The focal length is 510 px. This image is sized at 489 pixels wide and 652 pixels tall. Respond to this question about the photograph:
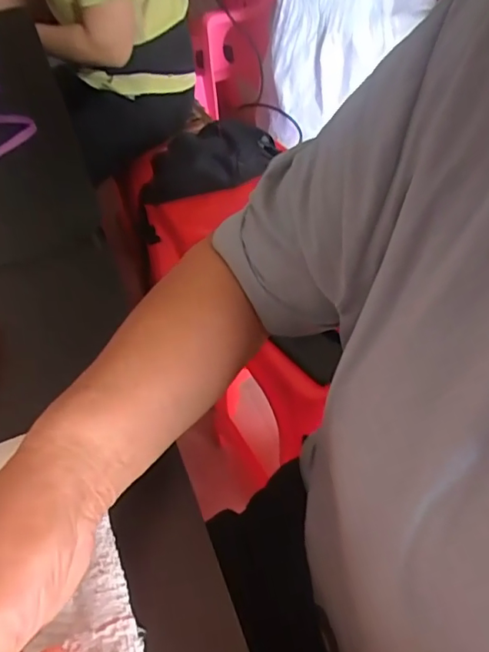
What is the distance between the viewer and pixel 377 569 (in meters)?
0.27

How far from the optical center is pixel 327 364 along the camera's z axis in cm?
62.9

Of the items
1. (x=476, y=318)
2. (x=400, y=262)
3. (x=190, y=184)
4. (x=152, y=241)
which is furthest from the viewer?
(x=152, y=241)

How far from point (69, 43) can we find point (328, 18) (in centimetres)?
79.1

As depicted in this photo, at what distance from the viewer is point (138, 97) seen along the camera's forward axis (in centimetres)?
102.9

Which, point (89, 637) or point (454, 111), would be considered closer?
point (454, 111)

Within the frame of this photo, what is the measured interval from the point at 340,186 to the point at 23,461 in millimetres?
202

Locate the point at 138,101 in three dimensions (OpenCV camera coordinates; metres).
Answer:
(-0.216, -0.455, 1.033)

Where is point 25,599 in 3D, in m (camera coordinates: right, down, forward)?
(-0.079, 0.098, 0.183)

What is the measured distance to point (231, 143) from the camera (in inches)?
37.60

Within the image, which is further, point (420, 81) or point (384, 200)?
point (384, 200)

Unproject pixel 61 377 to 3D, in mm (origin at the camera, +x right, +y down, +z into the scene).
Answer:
(-193, 54, 536)

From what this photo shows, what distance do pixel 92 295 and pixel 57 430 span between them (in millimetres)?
305

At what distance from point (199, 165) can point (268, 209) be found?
0.68 m

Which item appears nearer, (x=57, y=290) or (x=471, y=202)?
(x=471, y=202)

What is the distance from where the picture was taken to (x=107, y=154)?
3.336 feet

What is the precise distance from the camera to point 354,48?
1380 millimetres

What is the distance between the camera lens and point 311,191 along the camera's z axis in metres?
0.29

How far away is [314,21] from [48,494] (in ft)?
4.88

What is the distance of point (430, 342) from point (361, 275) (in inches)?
2.71

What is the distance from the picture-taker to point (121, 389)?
27.0cm

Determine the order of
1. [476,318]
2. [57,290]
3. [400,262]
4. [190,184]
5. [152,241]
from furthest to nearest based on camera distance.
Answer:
[152,241]
[190,184]
[57,290]
[400,262]
[476,318]

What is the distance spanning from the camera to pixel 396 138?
0.779 feet
